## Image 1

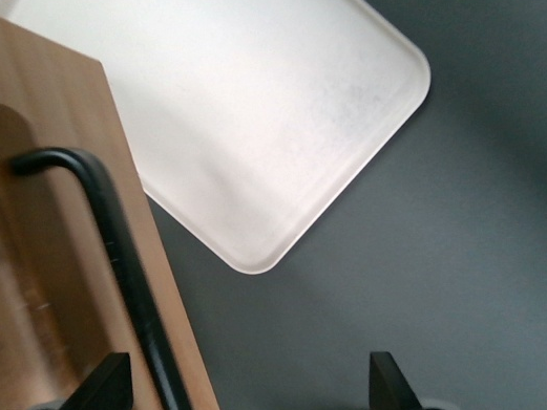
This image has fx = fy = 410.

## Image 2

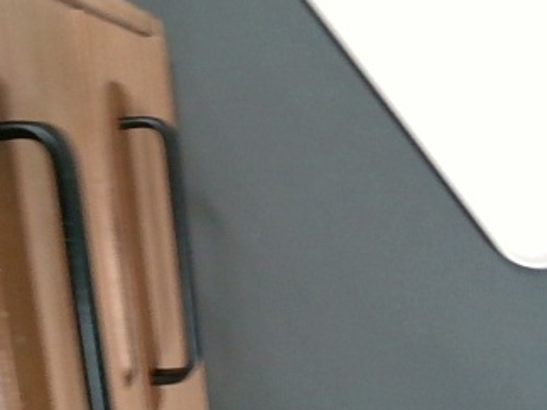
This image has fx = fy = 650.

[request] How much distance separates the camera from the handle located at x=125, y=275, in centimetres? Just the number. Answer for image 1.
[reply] 14.5
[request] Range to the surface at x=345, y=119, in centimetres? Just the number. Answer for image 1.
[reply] 38.5
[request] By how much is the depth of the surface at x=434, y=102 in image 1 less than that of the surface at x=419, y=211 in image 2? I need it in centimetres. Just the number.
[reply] 13.3
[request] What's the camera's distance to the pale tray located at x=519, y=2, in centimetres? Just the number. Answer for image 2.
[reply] 47.7
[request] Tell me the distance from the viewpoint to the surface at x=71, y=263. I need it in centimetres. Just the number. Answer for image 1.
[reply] 16.3
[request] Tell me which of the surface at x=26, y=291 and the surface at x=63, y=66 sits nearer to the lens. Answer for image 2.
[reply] surface at x=26, y=291
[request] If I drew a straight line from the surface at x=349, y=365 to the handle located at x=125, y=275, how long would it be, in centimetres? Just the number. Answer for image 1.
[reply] 34.3
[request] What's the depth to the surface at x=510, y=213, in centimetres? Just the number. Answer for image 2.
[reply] 49.5
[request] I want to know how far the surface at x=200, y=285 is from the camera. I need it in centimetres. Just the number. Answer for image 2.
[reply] 53.8
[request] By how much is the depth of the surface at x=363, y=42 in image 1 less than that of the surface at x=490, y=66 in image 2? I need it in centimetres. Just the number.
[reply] 11.2
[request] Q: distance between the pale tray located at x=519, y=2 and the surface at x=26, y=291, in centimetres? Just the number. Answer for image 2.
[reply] 39.4
